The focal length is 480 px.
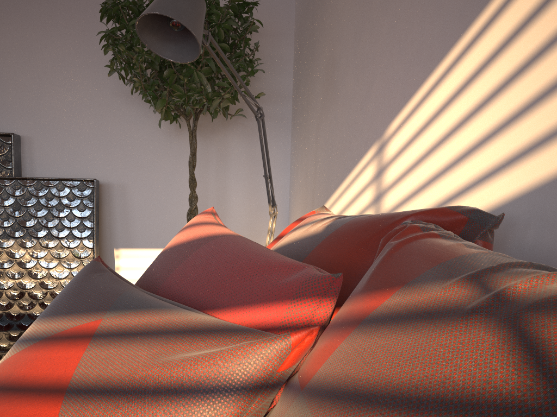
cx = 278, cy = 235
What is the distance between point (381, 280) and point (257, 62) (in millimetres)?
2444

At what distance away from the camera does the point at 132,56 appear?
2050 mm

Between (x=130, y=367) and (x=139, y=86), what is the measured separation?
2.06 meters

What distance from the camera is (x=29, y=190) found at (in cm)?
251

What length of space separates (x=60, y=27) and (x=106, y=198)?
37.1 inches

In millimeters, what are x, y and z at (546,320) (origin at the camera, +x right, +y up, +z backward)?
(184, -59, -332)

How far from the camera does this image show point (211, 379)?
504mm

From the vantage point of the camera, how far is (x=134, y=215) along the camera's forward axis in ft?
9.07

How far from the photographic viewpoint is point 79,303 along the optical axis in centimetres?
76

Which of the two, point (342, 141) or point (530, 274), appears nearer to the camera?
point (530, 274)

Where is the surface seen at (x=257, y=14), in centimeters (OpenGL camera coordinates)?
(-12, 125, -272)

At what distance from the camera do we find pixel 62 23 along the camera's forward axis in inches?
102

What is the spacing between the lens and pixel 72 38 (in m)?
2.59

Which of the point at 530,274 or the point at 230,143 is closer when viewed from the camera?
the point at 530,274

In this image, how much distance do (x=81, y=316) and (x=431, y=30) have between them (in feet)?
3.05

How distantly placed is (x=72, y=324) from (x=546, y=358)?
62 cm

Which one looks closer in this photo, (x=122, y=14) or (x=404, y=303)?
(x=404, y=303)

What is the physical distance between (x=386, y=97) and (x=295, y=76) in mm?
1492

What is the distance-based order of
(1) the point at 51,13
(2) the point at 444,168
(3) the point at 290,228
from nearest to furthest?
(2) the point at 444,168
(3) the point at 290,228
(1) the point at 51,13

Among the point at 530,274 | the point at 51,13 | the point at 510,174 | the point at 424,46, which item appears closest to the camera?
the point at 530,274

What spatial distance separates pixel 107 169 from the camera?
107 inches

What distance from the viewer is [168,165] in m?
2.76

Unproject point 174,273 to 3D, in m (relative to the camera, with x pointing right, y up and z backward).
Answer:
(-0.19, -0.07, -0.90)
